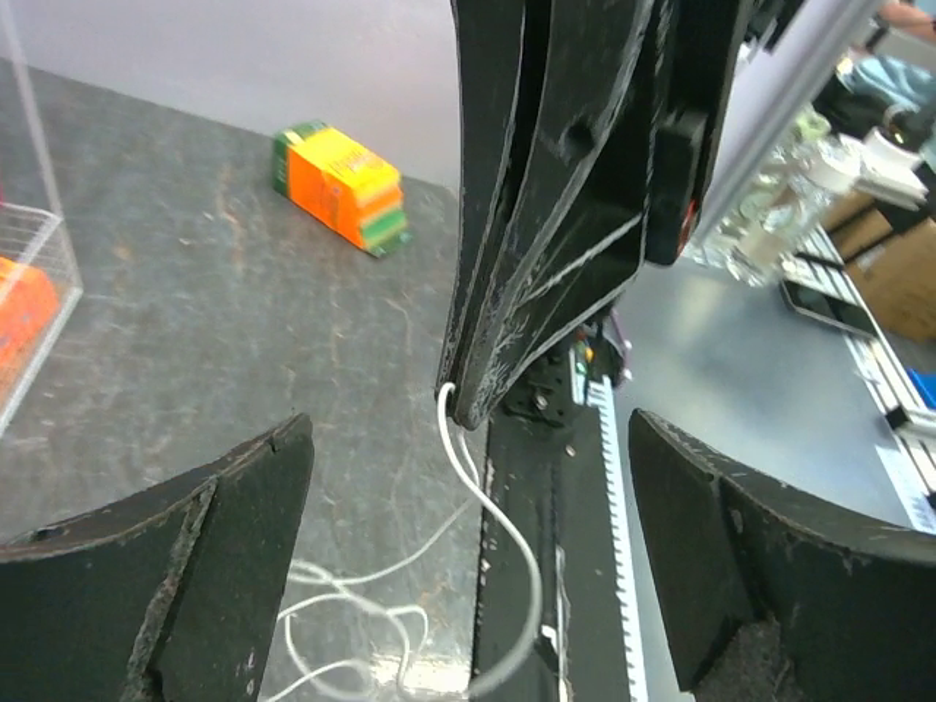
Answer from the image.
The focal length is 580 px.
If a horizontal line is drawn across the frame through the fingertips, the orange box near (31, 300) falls above it.
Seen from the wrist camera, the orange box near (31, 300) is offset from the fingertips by 328 mm to the left.
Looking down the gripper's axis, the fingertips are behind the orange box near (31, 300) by 222 mm.
